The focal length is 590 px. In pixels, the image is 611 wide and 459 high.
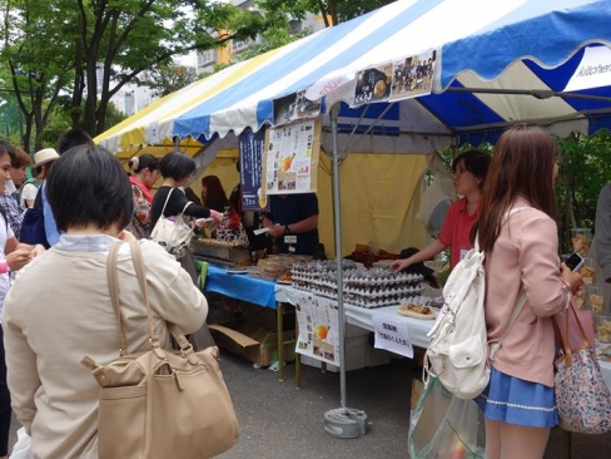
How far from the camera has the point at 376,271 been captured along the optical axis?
163 inches

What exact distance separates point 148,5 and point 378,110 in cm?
1023

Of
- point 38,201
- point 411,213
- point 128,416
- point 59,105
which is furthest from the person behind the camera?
point 59,105

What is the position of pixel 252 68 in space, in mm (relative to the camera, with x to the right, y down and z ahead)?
(-614, -1854, 6809)

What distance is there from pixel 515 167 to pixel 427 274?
337cm

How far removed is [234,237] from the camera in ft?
20.3

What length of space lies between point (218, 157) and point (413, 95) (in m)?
6.56

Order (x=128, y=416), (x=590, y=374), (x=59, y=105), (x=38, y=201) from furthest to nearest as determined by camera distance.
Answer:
1. (x=59, y=105)
2. (x=38, y=201)
3. (x=590, y=374)
4. (x=128, y=416)

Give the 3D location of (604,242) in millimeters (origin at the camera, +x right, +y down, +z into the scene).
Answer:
(1643, 72, 3294)

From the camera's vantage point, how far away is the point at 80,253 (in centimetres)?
152

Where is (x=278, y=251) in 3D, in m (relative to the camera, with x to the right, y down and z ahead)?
(-0.28, 0.22, 6.03)

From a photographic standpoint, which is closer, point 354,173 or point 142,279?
point 142,279

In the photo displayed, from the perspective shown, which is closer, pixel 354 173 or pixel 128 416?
pixel 128 416

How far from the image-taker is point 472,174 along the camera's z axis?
3821mm

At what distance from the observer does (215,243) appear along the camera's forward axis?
6130 mm

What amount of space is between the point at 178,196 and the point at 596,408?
3456 millimetres

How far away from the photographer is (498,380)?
2134 mm

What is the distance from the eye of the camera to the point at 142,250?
1528mm

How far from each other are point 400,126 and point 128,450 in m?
5.15

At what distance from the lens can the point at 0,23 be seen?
14.6 meters

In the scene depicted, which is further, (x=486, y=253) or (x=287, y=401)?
(x=287, y=401)

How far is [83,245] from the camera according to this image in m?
1.52

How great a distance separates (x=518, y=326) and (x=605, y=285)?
1.47 m
